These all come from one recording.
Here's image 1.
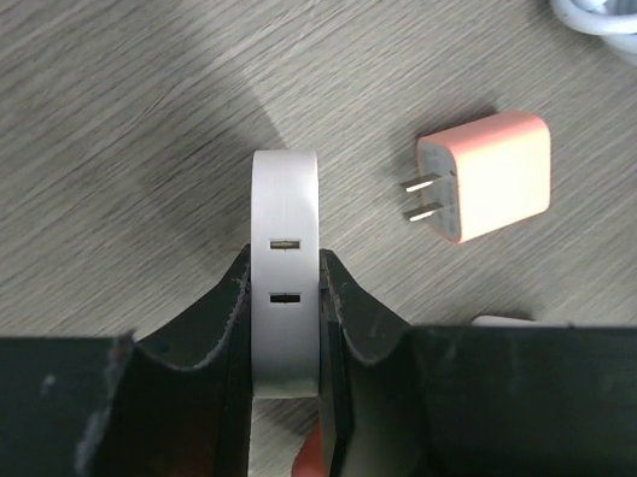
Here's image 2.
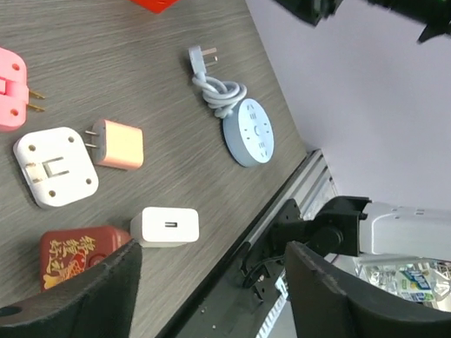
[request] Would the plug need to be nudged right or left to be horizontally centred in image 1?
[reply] Left
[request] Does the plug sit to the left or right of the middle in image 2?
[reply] Left
